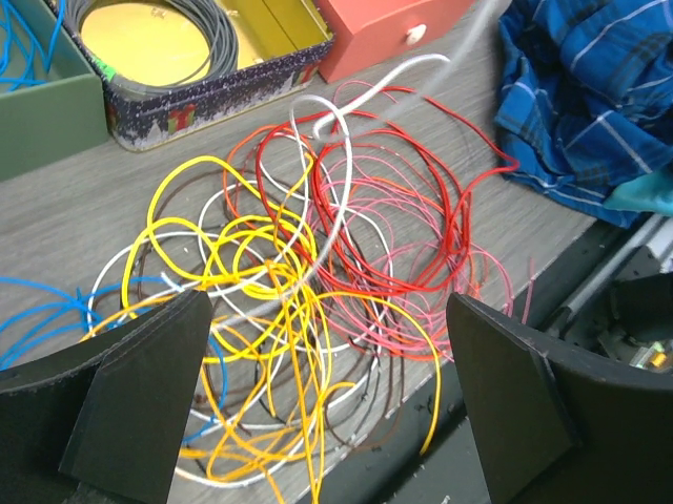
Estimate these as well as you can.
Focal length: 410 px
Query: Starting from the middle of the photo, should the arm slide left or right to avoid the blue cloth at pixel <585, 116>? Format: JSON
Result: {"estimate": "left"}
Query: Would rotating the camera to the left push the green box at pixel <53, 120> further from the centre of view? Format: JSON
Result: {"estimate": "no"}
